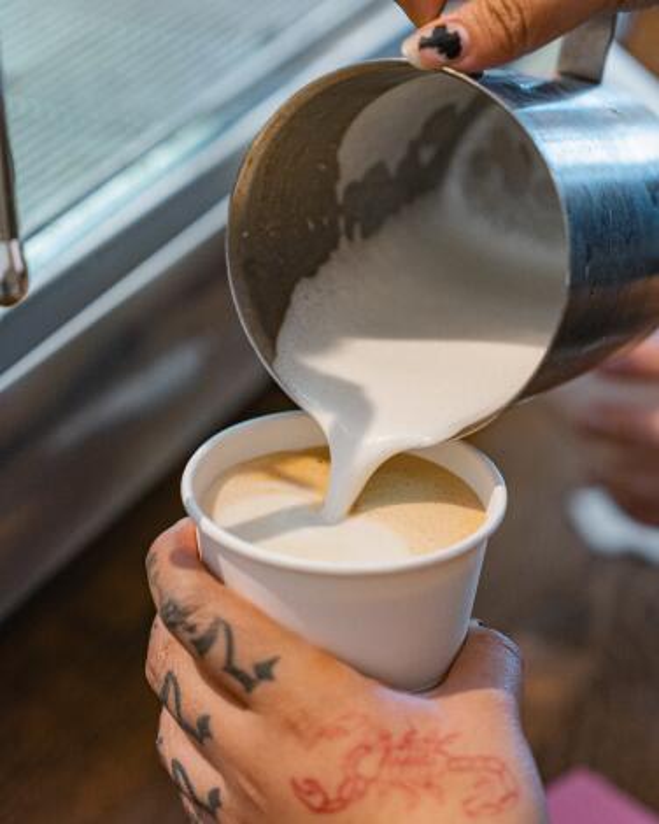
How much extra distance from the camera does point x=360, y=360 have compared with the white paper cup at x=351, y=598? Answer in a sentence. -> My estimate is 8.6 cm.
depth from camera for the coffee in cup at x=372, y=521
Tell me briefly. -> Looks like 59.6 cm.
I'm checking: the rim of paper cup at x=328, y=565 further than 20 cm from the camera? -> yes
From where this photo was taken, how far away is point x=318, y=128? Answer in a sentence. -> The camera is 60.8 cm from point x=318, y=128.
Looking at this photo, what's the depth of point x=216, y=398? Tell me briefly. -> Roughly 84.6 cm from the viewpoint.
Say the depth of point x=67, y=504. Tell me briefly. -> Approximately 75.0 cm.
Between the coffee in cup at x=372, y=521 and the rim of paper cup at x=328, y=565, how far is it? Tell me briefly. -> Estimated: 6.6 cm.
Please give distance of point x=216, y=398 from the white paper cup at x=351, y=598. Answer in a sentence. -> They're about 31.3 cm apart.
